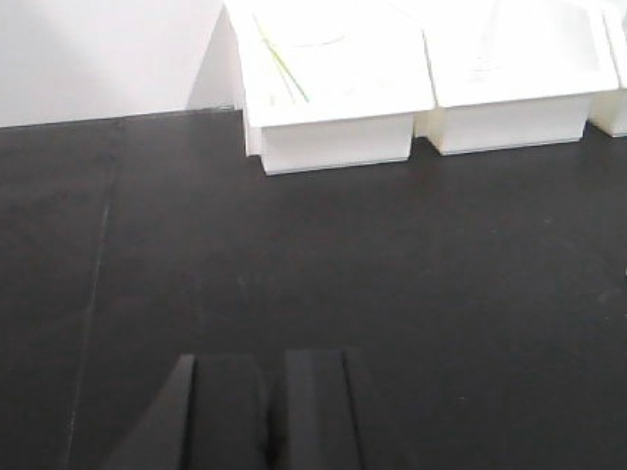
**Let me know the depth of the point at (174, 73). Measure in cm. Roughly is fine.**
76 cm

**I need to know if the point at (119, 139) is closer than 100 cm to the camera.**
yes

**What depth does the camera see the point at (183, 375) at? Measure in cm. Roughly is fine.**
11 cm

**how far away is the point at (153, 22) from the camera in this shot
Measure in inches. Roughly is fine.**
29 in

